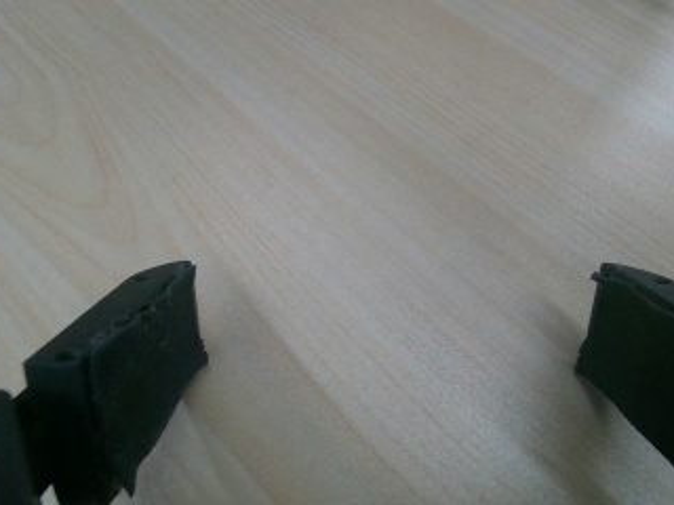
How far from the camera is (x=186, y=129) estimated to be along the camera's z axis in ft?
0.439

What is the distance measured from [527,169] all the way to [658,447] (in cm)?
7.6

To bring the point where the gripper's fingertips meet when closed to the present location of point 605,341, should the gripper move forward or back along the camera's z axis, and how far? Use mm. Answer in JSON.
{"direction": "back", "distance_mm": 34}

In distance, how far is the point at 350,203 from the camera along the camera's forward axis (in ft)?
0.394

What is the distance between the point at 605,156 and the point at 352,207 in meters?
0.073

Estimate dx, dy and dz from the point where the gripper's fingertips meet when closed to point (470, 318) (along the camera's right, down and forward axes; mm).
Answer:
(19, 9, -8)

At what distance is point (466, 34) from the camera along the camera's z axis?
0.151 metres

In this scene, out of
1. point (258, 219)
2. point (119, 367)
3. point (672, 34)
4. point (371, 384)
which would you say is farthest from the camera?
point (672, 34)

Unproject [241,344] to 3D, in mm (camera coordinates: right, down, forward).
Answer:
(-21, 20, 103)

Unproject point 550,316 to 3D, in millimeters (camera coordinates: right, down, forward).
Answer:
(49, 15, 104)

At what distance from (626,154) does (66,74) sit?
171mm

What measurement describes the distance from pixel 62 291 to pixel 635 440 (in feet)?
0.429

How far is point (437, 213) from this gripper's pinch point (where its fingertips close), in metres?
0.023

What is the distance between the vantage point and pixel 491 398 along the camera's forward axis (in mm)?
95

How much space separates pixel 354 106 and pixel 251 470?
0.101m

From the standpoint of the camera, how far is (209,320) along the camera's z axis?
0.106 meters

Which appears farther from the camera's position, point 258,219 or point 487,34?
point 487,34

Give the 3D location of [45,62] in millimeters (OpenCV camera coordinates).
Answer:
(-95, -62, 150)

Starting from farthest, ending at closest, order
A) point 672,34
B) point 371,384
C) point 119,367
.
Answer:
point 672,34 > point 371,384 > point 119,367

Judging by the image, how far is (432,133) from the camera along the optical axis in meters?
0.131

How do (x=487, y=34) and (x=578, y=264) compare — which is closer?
(x=578, y=264)

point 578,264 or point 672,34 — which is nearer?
point 578,264

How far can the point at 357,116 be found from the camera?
0.441ft

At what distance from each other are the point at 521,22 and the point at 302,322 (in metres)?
0.128

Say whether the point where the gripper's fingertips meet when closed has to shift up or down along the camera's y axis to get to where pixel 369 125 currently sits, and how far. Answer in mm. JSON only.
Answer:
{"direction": "up", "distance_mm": 44}

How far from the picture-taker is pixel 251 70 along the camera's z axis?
145 mm

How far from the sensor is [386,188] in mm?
122
